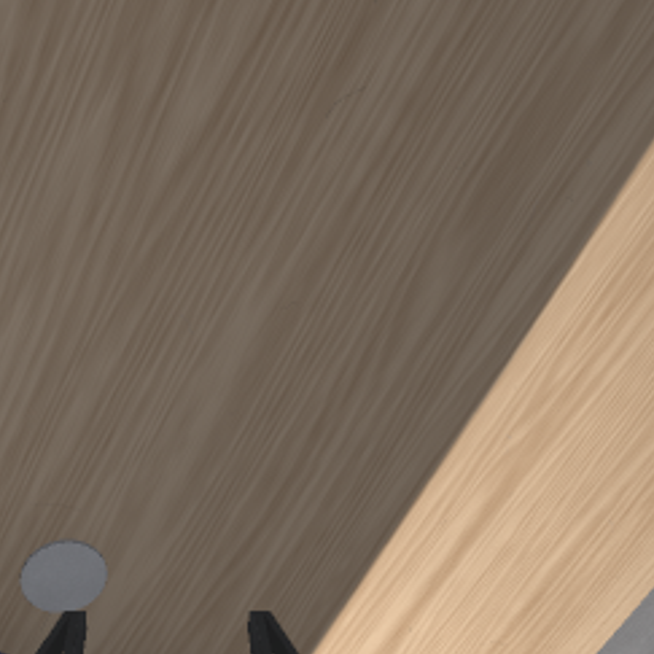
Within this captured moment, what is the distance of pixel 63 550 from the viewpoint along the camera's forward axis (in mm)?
161

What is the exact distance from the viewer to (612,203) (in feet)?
0.673

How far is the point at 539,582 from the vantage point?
0.246 metres

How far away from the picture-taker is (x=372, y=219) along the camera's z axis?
0.576 ft

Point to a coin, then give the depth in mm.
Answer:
(63, 577), 163 mm

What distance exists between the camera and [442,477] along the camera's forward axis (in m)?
0.212

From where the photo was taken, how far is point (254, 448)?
0.180 meters

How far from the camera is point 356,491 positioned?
199mm
